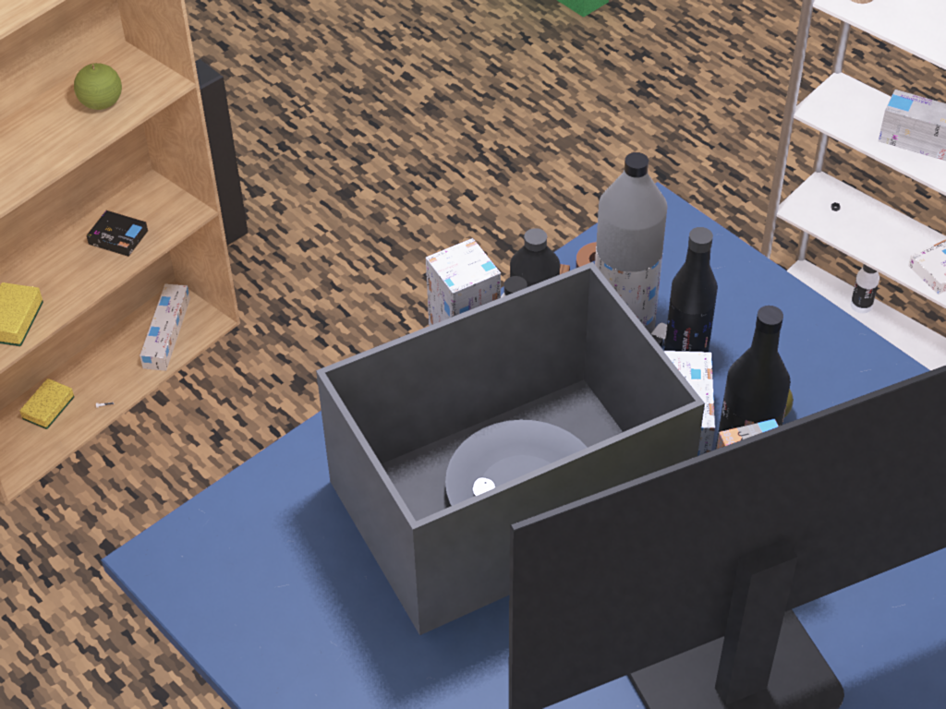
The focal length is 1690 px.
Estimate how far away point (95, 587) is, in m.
3.000
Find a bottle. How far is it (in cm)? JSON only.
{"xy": [693, 297], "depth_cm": 218.0}
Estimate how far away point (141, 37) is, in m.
2.966
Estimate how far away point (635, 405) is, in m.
2.143
